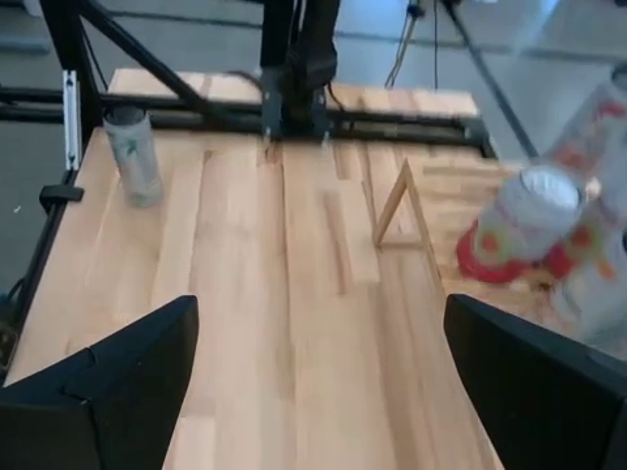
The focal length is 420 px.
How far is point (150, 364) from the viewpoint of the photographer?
0.244 ft

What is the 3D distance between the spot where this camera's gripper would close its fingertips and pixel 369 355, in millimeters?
467

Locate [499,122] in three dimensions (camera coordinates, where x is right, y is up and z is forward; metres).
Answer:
(1.032, 0.629, 2.412)

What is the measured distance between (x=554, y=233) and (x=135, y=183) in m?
0.518

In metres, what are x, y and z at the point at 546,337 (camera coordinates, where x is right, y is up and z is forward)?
(0.043, -0.019, 0.081)

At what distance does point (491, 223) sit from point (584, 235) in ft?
0.337

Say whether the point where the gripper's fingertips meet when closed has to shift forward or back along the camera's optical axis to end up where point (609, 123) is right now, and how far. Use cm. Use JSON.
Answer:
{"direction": "forward", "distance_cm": 29.9}

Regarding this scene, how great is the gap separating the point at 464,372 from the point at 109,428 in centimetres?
7.6

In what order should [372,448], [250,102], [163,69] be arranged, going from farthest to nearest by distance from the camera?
[250,102] > [163,69] > [372,448]

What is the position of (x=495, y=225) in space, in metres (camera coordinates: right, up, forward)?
(0.160, 0.009, 0.382)

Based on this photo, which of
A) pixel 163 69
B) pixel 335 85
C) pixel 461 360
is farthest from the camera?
pixel 335 85

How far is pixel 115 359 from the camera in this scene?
2.64 inches

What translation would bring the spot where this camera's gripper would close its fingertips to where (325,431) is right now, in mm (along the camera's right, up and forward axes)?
(10, -208, 376)

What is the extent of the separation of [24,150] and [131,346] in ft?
6.907

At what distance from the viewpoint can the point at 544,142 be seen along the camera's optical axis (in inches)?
92.64

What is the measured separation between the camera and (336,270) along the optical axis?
624mm

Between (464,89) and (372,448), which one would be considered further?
(464,89)

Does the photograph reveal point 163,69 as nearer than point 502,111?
Yes

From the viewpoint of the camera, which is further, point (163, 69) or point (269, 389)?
point (163, 69)

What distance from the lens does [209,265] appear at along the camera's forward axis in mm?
593

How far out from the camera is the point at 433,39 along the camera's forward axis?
2.905m

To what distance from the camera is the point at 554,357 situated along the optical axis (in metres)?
0.072

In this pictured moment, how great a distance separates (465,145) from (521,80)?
90.66 inches

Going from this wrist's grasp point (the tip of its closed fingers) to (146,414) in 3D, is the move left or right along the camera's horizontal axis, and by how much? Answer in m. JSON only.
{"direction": "left", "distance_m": 0.033}

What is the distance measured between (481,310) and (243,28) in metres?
2.899

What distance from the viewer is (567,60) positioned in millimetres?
2988

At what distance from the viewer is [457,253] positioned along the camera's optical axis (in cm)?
44.8
